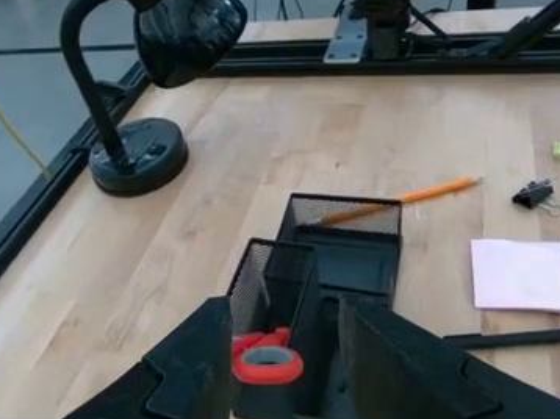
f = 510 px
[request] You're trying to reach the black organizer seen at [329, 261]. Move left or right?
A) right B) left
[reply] A)
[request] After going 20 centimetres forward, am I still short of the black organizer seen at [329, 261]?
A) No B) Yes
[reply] B)
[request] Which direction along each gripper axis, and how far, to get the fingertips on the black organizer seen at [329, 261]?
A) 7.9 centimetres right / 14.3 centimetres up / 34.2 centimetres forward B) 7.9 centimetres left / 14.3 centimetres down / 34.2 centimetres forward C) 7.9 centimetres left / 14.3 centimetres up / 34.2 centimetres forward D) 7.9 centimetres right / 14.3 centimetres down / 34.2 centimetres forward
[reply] D)
